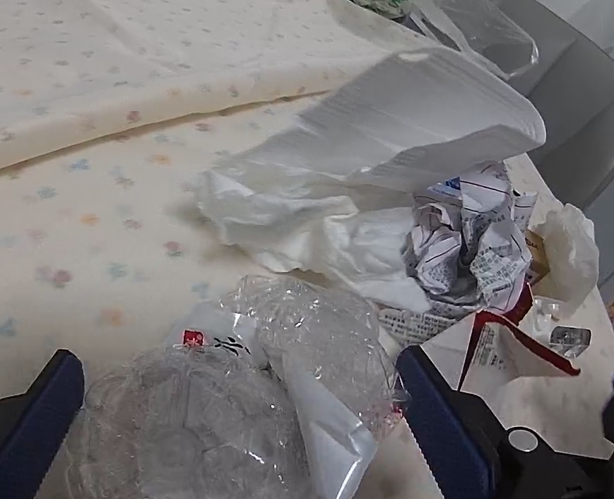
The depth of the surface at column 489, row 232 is 16 cm.
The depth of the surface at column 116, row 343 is 13 cm.
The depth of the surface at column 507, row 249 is 16 cm.
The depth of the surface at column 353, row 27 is 45 cm.
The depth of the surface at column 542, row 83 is 69 cm.
